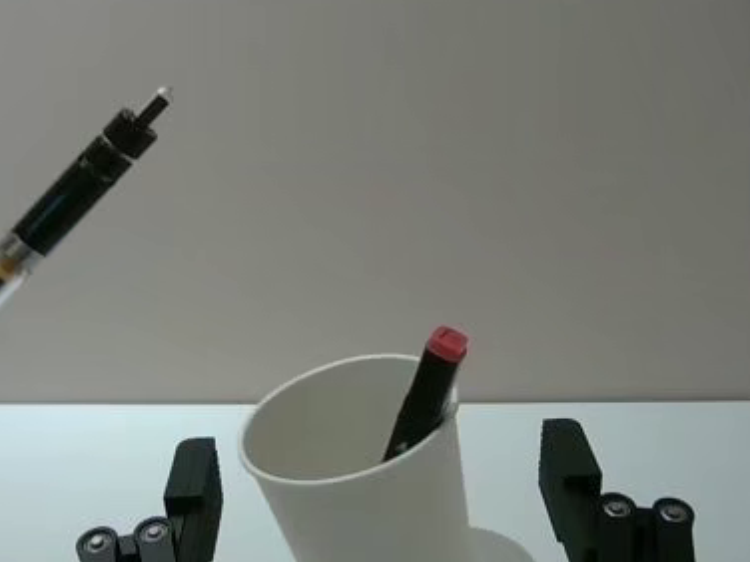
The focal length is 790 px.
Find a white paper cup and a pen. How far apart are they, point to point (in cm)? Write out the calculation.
White paper cup: pixel (375, 531), depth ≈ 27.8 cm
Pen: pixel (425, 405), depth ≈ 28.0 cm
Difference in the image plane ≈ 4.8 cm
Depth difference = 28.0 - 27.8 = 0.2 cm
Total distance = √(difference in the image plane² + depth difference²) = √(4.8² + 0.2²) = 4.8 cm
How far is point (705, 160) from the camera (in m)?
0.396
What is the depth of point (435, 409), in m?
0.280
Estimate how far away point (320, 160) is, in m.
0.475
